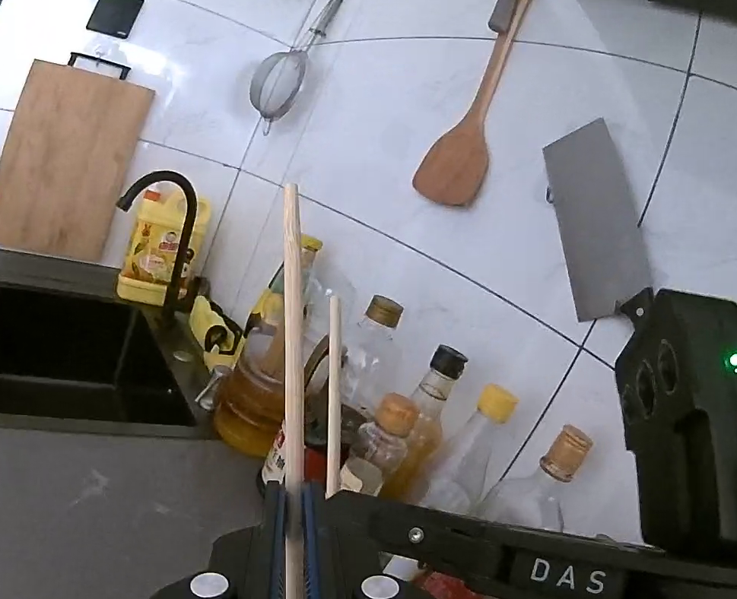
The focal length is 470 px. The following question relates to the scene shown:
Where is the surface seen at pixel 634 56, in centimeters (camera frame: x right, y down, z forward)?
(28.1, -26.1, 38.3)

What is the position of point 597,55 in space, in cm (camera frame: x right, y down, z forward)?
(25.2, -27.0, 41.6)

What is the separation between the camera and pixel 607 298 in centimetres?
37.3

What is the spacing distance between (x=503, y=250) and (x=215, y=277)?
66.3cm

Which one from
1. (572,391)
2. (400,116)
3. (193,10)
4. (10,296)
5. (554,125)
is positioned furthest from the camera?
(193,10)

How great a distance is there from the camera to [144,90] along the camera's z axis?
2.497 feet

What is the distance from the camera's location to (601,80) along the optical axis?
41.1 cm

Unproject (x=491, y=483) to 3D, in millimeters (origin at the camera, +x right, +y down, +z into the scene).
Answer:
(124, 172, 420)

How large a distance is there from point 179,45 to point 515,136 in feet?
2.198

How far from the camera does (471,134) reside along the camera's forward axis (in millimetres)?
517

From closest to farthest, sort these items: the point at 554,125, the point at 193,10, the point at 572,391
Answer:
the point at 572,391 < the point at 554,125 < the point at 193,10

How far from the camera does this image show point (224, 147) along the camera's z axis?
3.029ft

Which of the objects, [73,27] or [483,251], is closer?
[483,251]

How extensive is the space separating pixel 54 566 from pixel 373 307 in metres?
0.384

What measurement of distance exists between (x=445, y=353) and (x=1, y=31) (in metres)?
0.909

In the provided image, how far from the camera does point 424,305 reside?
0.534 m

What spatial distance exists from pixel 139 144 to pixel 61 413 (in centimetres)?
53.7

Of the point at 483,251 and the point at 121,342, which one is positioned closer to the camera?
the point at 483,251

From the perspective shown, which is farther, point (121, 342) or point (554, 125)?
point (121, 342)

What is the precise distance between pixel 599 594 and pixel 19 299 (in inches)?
36.11

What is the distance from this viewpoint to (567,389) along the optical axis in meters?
0.393

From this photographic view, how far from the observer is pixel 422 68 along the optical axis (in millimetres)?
606

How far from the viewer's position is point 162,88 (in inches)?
31.19
